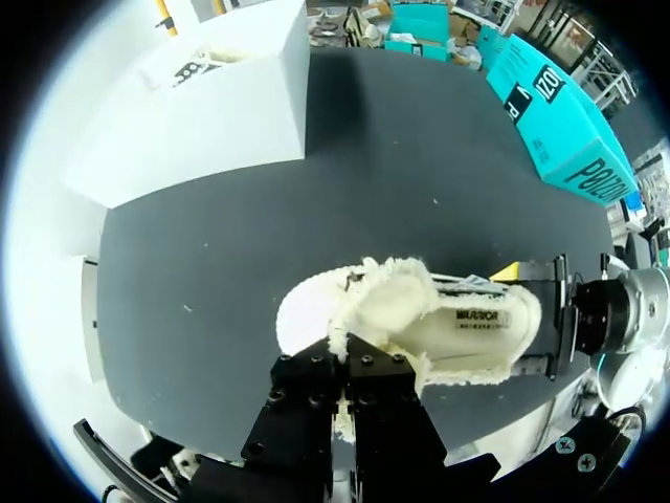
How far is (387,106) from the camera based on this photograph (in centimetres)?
26.0

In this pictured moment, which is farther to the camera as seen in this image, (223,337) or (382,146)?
(382,146)

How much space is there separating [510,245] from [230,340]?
346mm

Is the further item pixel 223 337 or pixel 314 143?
pixel 314 143

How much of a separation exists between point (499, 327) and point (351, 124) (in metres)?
0.29

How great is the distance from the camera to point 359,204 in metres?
0.23

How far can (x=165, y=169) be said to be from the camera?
18.6 cm

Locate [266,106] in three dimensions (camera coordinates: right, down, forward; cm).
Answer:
(-6.1, -12.3, 14.2)

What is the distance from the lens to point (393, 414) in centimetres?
5.9

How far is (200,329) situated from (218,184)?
0.17 metres

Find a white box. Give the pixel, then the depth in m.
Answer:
(209, 105), 0.122 m

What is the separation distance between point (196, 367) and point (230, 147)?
0.25 m

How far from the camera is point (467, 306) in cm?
16.5

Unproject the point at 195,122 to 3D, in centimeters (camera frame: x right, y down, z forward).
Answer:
(-12.8, -11.9, 13.6)

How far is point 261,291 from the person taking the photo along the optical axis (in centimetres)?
21.3

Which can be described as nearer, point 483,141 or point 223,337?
point 223,337

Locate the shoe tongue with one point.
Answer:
(342, 337)

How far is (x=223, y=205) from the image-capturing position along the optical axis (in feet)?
0.76

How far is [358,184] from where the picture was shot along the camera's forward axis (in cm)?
23.4
